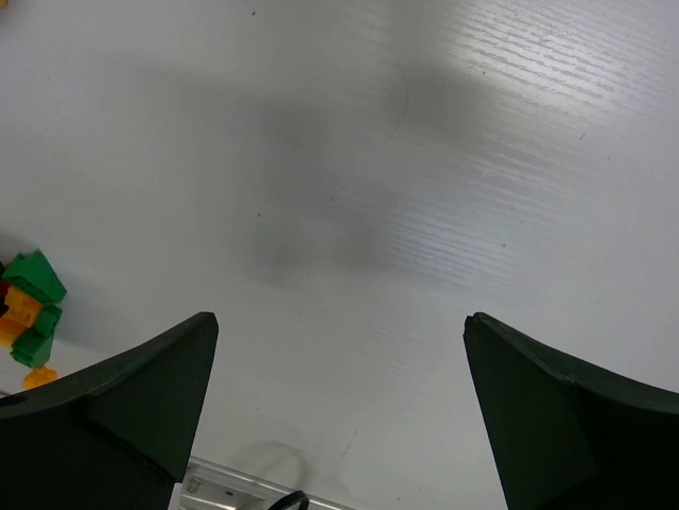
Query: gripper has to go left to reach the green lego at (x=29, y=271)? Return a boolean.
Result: True
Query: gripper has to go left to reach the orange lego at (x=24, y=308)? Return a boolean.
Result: True
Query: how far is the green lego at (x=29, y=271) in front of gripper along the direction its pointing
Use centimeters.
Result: 8.3
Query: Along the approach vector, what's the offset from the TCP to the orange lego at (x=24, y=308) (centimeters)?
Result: 7.3
